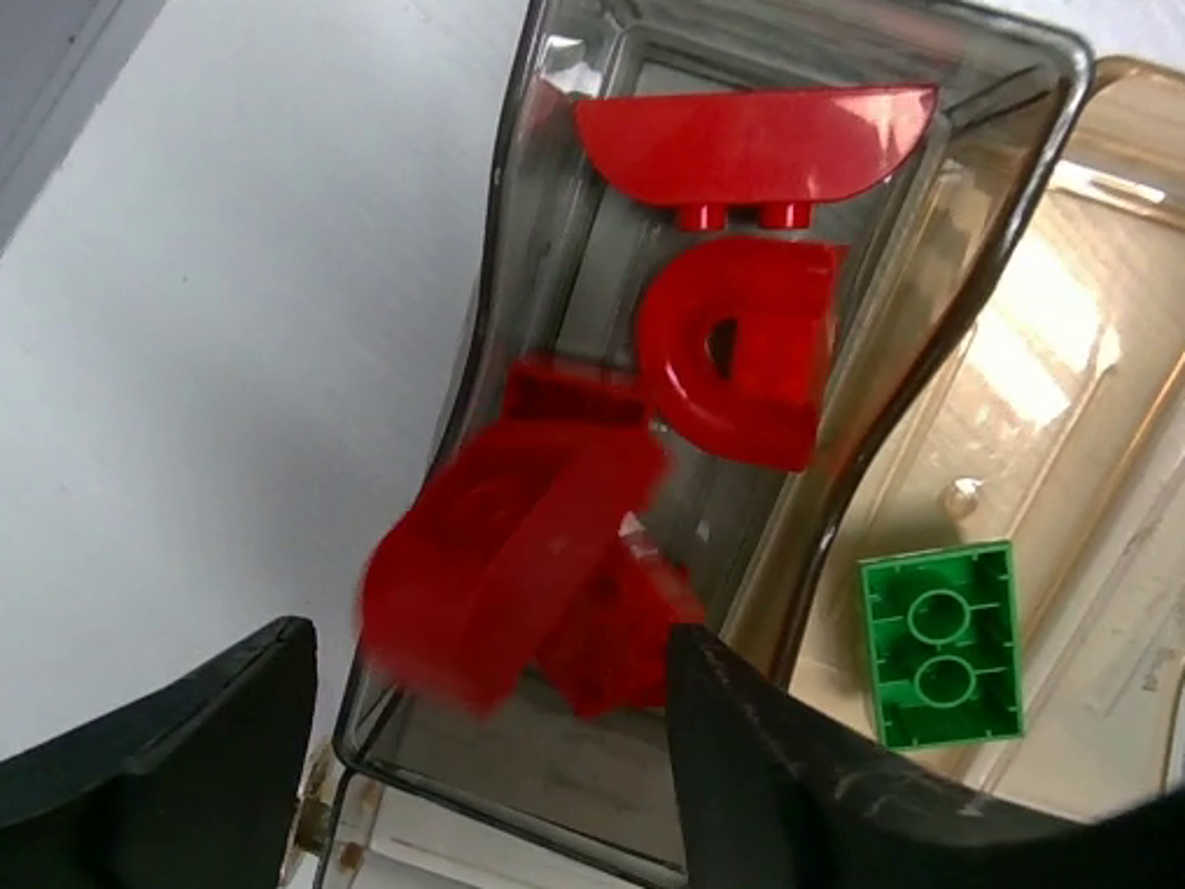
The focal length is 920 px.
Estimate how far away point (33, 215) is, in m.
0.225
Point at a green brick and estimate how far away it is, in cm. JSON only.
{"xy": [938, 610], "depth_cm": 20.6}
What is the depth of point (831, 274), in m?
0.177
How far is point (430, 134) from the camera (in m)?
0.206
